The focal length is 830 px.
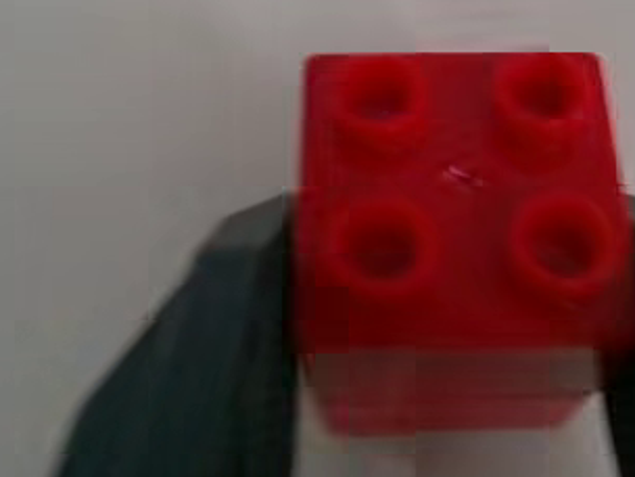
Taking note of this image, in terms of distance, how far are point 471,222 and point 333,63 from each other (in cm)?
2.2

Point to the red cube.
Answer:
(458, 239)

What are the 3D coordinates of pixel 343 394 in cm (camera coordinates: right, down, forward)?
(0.3, 1.6, 8.9)

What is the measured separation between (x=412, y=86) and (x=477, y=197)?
1.3cm

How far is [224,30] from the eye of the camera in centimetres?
13.5

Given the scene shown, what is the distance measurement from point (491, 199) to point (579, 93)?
0.046 feet

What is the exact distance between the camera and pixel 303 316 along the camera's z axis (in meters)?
0.077

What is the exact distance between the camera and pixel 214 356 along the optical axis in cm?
6.6

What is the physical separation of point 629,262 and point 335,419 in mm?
38

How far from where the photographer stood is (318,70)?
8.4cm

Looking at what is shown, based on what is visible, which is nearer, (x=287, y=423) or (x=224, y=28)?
(x=287, y=423)

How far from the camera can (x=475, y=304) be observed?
0.242 feet

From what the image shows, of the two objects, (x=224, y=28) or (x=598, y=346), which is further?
(x=224, y=28)

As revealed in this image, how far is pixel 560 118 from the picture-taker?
0.078 metres

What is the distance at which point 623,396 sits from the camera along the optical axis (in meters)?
0.079

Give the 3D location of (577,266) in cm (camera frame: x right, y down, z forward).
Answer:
(2.4, 0.3, 7.5)

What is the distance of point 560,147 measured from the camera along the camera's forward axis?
0.077 m
